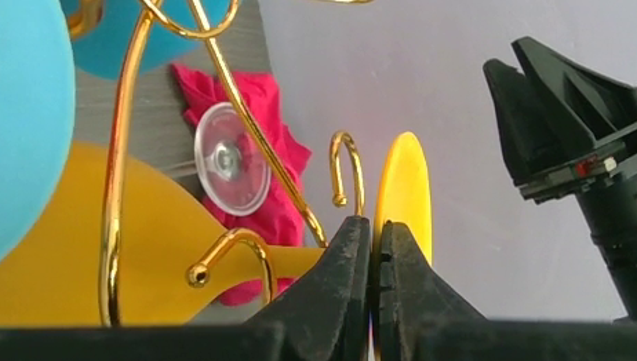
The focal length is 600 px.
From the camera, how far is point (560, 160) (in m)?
0.366

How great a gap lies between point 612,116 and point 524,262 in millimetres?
410

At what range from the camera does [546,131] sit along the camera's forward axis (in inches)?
14.78

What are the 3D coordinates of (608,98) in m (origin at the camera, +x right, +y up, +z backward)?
(0.184, 0.052, -0.358)

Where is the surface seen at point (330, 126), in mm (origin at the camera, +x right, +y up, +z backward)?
(18, 76, -832)

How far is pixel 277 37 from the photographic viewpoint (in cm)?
85.0

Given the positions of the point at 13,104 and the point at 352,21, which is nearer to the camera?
the point at 13,104

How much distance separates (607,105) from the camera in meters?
0.356

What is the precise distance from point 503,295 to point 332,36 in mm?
413

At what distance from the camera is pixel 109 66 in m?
0.315

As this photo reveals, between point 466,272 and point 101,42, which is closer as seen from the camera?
point 101,42

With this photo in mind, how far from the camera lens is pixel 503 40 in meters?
0.703

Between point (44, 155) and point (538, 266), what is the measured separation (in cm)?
70.2

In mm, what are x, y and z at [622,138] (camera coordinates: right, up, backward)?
(185, 26, -345)

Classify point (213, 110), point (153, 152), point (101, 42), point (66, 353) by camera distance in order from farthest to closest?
1. point (153, 152)
2. point (213, 110)
3. point (101, 42)
4. point (66, 353)

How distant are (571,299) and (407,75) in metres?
0.351

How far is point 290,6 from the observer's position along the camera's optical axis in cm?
83.4

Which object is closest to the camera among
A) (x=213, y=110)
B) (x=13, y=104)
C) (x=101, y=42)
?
(x=13, y=104)

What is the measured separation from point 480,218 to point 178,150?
0.378m

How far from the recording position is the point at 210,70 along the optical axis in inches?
27.64

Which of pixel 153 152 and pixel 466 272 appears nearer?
pixel 153 152

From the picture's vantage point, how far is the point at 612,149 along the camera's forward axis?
1.122 ft

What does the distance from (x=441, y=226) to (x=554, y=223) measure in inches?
5.71
